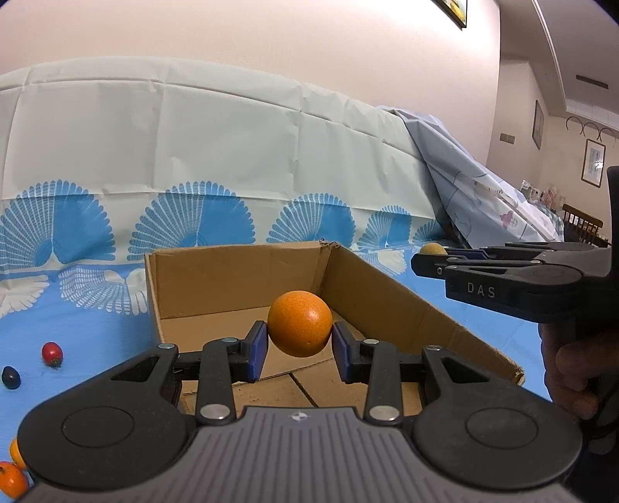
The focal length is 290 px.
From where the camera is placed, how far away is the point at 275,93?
583mm

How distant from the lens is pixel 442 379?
7.1 centimetres

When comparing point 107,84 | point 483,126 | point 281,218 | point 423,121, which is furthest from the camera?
point 483,126

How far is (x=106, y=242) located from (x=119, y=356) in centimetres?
24.3

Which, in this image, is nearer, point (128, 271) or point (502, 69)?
point (128, 271)

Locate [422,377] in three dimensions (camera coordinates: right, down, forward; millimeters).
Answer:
(43, 42, 91)

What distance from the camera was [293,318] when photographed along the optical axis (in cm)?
14.6

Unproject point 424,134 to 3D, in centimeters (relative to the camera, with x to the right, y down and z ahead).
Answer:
(43.0, -43.5, 87.4)

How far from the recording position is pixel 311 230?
2.368ft

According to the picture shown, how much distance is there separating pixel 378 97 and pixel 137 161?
860 mm

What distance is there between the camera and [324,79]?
778 millimetres

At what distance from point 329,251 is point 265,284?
0.115 metres

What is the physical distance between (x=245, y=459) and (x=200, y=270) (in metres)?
0.335

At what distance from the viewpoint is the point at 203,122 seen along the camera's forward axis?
508 millimetres

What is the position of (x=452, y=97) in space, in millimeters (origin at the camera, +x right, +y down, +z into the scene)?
(790, -847, 1181)

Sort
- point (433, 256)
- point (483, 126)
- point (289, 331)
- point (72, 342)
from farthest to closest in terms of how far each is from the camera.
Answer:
point (483, 126) → point (72, 342) → point (433, 256) → point (289, 331)

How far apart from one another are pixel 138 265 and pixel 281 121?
1.446 ft

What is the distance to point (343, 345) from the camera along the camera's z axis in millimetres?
113

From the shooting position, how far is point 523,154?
7.501 feet

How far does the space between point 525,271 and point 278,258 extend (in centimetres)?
33.0

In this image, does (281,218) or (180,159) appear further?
(281,218)

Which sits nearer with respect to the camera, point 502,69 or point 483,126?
point 483,126

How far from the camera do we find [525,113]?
2091mm
